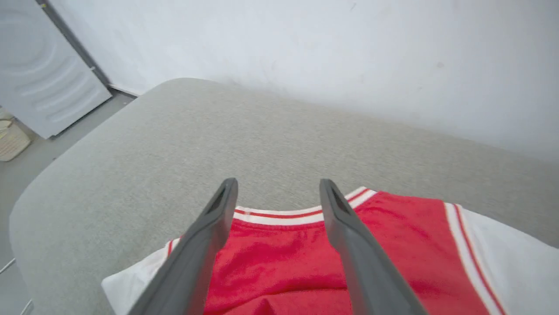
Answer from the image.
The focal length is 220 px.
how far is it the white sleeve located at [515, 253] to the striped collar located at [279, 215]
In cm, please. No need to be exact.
about 23 cm
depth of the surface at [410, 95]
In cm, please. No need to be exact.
about 41 cm
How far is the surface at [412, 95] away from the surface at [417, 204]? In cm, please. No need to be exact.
about 26 cm
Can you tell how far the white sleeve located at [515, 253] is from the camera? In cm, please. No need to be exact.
about 19 cm
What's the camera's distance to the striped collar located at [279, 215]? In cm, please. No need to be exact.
about 24 cm
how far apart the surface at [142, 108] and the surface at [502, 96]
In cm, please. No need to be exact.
about 68 cm
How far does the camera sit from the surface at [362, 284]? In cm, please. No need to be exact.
about 6 cm
